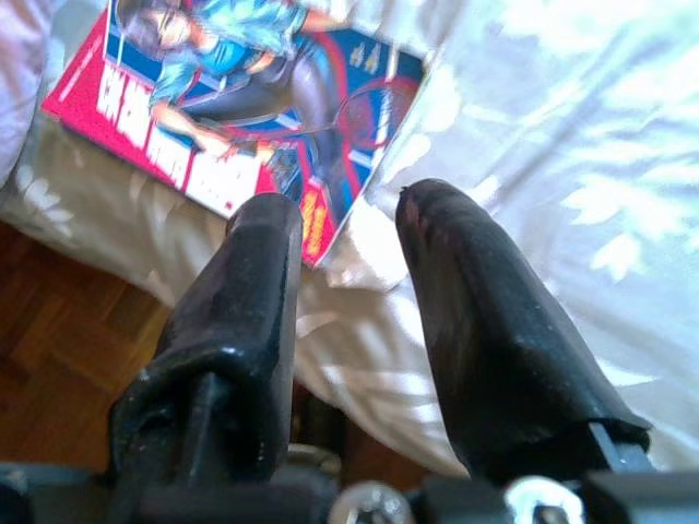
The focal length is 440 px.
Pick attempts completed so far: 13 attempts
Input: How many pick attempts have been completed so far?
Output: A total of 13 attempts have been completed so far.
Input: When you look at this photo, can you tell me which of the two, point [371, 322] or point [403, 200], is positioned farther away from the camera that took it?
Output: point [371, 322]
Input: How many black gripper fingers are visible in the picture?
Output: Two black gripper fingers are visible.
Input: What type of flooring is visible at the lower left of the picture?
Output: Brown wooden parquet flooring.
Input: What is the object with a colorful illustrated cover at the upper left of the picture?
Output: It appears to be a comic book or magazine.
